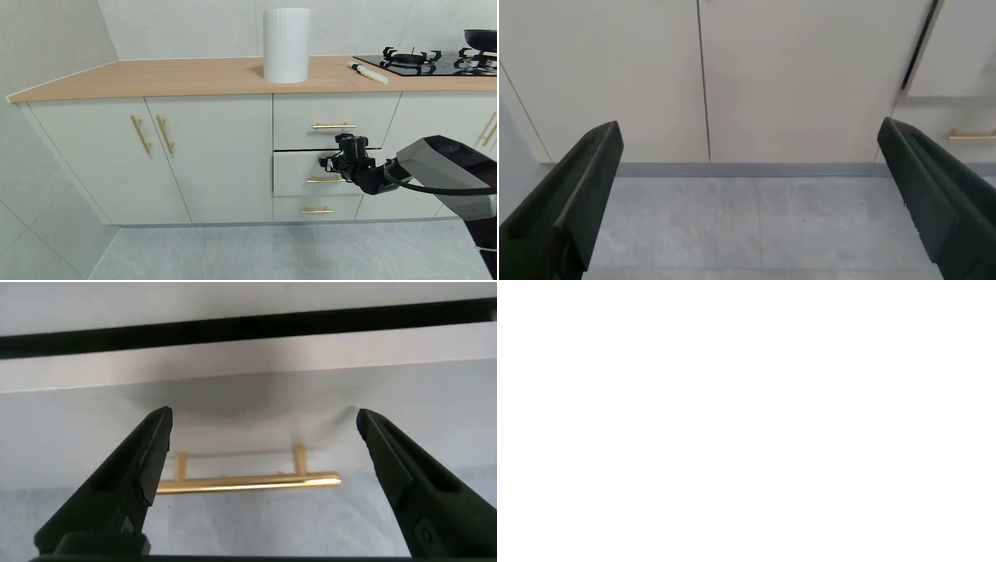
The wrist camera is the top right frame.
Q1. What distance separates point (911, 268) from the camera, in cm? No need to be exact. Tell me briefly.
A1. The distance between the lens and point (911, 268) is 83 cm.

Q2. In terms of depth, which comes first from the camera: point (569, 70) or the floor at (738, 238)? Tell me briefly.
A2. Of point (569, 70) and the floor at (738, 238), nearest the camera position is point (569, 70).

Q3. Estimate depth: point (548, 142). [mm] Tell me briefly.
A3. Relative to the camera, point (548, 142) sits at a depth of 839 mm.

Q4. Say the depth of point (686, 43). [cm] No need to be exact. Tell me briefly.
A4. Seen from the camera, point (686, 43) lies at a depth of 67 cm.

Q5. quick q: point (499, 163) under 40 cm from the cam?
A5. no

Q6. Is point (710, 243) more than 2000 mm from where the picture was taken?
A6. no

